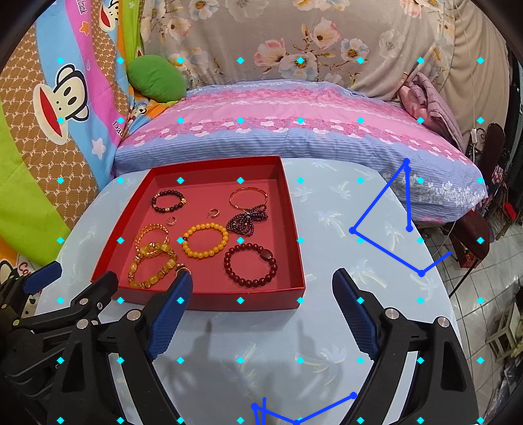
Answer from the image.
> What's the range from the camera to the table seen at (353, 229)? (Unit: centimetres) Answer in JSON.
{"result_cm": 26.9}
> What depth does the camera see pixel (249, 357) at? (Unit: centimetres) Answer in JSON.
{"result_cm": 16.3}
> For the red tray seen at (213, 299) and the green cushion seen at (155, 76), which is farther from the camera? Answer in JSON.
{"result": "green cushion"}
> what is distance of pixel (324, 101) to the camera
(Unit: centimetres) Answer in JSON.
{"result_cm": 70.2}
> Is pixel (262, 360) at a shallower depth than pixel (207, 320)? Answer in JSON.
{"result": true}
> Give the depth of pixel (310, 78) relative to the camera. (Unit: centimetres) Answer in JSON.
{"result_cm": 92.8}
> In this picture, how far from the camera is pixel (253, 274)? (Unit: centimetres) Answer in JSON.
{"result_cm": 22.8}
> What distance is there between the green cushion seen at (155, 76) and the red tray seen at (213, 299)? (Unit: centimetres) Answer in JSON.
{"result_cm": 95.8}
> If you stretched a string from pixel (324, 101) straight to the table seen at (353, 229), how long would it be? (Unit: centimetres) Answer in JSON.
{"result_cm": 67.3}
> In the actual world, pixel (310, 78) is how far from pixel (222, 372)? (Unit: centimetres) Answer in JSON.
{"result_cm": 127.2}
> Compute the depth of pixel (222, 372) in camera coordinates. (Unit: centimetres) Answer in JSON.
{"result_cm": 15.1}
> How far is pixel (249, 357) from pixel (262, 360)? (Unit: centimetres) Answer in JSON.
{"result_cm": 1.3}
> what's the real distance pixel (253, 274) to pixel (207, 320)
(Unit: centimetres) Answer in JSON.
{"result_cm": 7.6}
